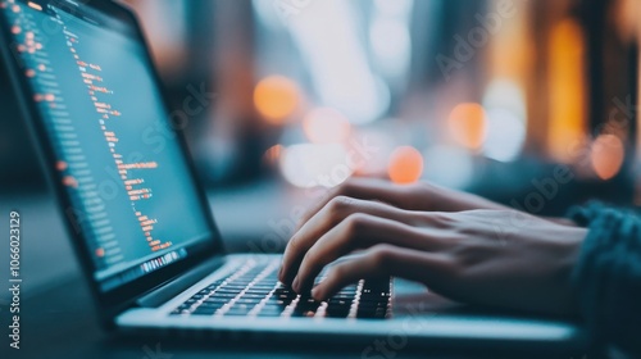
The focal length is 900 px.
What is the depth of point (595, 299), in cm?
48.9
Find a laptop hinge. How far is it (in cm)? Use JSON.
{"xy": [178, 283], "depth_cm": 61.5}
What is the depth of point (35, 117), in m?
0.504
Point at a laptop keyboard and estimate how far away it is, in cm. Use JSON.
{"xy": [282, 299], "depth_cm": 56.7}
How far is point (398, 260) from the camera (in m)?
0.522
